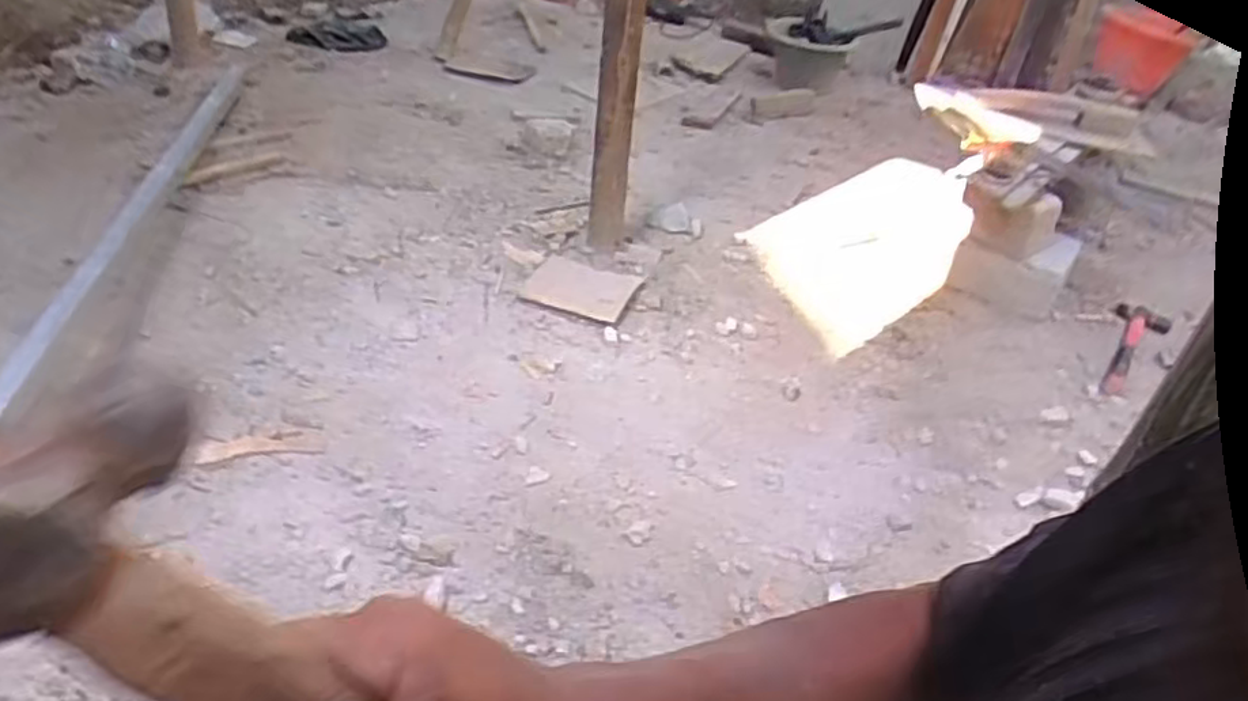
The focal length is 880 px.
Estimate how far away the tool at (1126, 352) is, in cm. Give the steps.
Edge pixels: (1136, 305), (1118, 395)
True span parallel to the image plane ≈ 16.7 cm
Span in the image = √((1136 − 1118)² + (395 − 305)²) = 92 px
Depth = focal length × true span ÷ span in the image = 880 × 16.7 ÷ 92 = 159.7 cm
